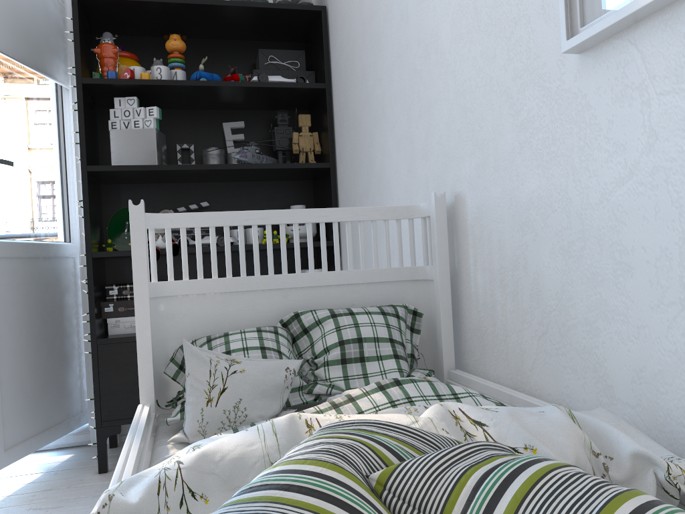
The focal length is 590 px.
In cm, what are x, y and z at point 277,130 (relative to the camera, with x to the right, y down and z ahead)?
(-26, -54, 243)

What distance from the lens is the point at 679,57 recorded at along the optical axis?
708 millimetres

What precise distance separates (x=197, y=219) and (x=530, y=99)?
28.1 inches

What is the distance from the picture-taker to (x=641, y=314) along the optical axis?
2.59 feet

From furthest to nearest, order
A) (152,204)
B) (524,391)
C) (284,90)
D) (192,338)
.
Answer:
(152,204) → (284,90) → (192,338) → (524,391)

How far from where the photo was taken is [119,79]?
2092mm

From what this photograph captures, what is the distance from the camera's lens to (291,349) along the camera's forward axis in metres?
1.23

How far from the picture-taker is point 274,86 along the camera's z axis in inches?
87.9

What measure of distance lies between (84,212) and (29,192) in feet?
1.08

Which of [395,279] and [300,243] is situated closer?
[395,279]

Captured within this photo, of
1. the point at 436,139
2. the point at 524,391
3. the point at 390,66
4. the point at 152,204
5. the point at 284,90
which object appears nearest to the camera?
the point at 524,391

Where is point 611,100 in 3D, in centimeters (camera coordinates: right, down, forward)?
(37, -22, 82)

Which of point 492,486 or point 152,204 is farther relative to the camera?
point 152,204

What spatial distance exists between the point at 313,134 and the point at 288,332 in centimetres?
132

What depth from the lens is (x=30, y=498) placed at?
186cm

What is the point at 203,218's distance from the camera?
50.6 inches

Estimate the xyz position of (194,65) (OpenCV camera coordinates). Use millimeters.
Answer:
(-620, -823, 2484)

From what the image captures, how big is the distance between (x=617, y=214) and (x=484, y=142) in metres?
0.40

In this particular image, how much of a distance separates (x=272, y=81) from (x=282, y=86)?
0.22ft

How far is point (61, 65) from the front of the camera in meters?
2.44

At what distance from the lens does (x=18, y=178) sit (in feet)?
7.07

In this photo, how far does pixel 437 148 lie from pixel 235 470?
3.25ft

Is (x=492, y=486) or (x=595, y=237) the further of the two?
(x=595, y=237)
